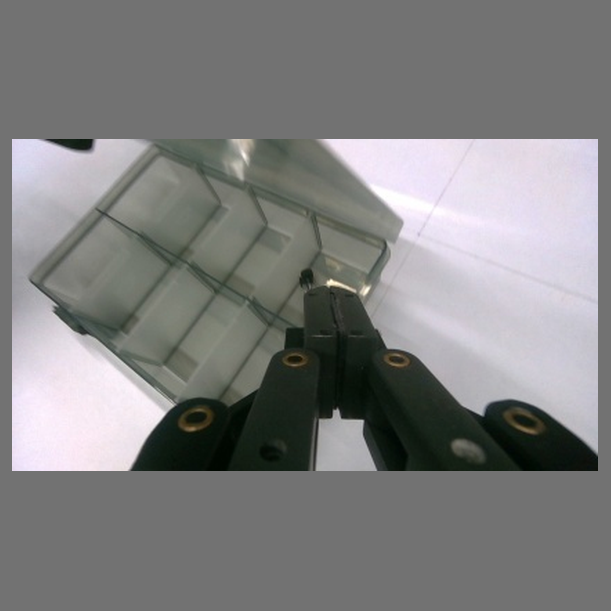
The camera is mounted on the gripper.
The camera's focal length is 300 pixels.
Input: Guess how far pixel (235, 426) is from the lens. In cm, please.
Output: 6.1 cm
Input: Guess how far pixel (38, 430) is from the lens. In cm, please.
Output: 20.1 cm
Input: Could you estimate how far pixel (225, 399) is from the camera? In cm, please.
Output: 18.4 cm
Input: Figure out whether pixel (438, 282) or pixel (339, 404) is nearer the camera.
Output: pixel (339, 404)
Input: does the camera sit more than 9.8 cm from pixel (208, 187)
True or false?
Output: true
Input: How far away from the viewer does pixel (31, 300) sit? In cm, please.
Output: 24.4 cm
